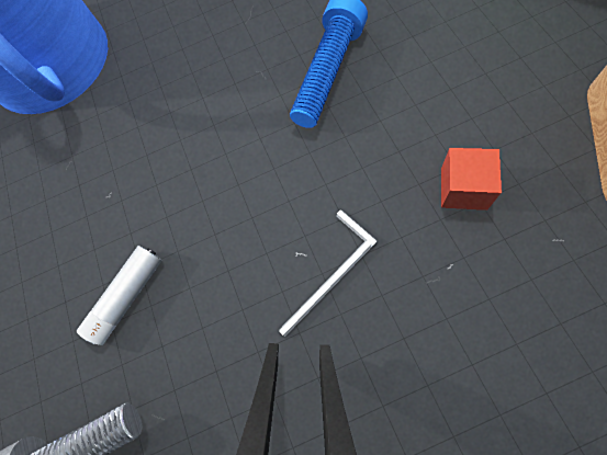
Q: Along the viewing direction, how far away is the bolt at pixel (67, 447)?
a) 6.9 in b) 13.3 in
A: a) 6.9 in
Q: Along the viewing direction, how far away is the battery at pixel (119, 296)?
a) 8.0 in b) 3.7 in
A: a) 8.0 in
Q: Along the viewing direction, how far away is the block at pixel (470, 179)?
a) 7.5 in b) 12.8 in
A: a) 7.5 in
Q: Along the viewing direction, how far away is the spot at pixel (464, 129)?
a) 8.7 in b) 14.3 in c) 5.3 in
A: a) 8.7 in
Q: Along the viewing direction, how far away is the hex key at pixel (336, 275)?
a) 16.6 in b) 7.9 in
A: b) 7.9 in
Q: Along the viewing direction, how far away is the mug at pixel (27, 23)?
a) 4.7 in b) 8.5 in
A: b) 8.5 in
